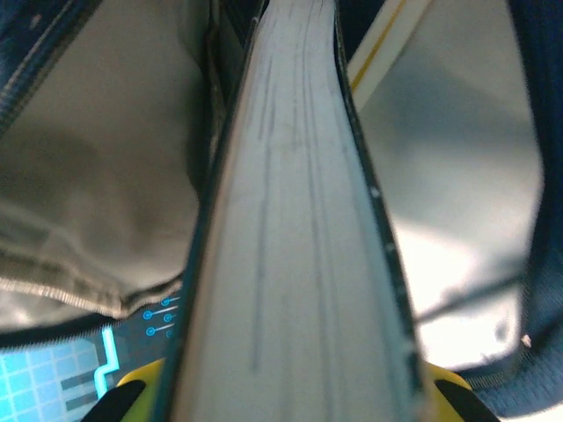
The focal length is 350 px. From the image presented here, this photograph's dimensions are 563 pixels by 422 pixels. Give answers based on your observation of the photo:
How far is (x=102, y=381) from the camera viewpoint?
0.676 meters

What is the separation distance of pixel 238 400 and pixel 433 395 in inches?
1.30

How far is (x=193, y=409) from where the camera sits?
0.050 metres

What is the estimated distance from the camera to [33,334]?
0.130m

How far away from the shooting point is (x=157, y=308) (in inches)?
28.69

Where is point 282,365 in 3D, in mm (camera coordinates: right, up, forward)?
(0, -23, 52)

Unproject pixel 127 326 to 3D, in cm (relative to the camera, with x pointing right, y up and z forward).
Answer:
(-31.7, -22.9, 70.0)

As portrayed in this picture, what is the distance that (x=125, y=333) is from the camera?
69.7 cm

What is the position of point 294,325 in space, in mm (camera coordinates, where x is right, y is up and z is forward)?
(2, -18, 56)

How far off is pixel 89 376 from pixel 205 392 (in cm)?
77.1

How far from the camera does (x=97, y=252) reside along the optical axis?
0.478ft

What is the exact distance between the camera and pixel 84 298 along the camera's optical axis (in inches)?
5.34

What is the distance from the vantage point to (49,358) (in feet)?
2.068

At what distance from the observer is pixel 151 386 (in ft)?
0.202
